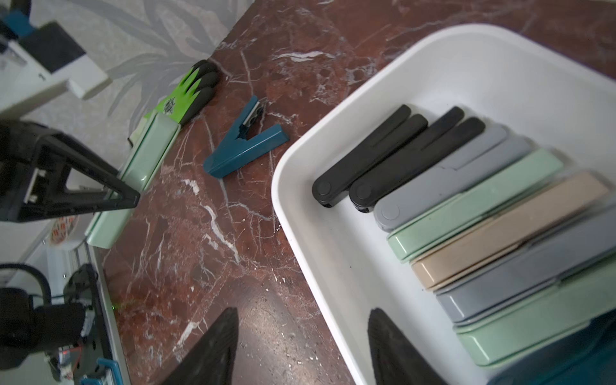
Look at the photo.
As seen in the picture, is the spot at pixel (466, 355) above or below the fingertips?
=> below
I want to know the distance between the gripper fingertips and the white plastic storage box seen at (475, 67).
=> 258 millimeters
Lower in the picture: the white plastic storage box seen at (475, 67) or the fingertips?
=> the fingertips
